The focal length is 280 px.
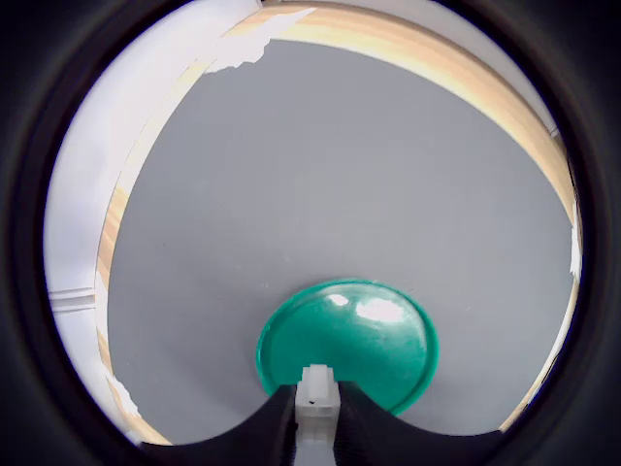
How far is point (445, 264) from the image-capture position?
0.11m

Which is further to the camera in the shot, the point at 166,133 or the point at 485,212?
the point at 166,133

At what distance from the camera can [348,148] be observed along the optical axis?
125 millimetres

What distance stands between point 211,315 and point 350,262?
7.5 centimetres

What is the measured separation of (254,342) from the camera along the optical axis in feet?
0.41

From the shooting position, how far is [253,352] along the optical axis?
12.4 cm

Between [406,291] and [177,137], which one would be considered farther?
[177,137]

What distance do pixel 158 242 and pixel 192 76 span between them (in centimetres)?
13.0

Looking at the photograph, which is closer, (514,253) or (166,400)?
(514,253)

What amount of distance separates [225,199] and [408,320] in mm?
105

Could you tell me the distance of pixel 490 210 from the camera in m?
0.11

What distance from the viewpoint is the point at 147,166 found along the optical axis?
143 millimetres

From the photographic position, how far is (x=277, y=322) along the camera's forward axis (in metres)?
0.12

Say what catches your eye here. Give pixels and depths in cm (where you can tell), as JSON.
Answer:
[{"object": "lid", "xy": [346, 340], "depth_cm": 11.5}, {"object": "small white blocky plastic terminal", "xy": [316, 395]}]

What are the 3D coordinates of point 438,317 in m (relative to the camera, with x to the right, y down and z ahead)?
(0.059, 0.037, 0.113)

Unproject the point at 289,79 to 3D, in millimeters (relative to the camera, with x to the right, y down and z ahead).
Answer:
(-14, -96, 133)

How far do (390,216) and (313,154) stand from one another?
0.05 m

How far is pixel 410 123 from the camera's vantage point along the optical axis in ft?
0.40
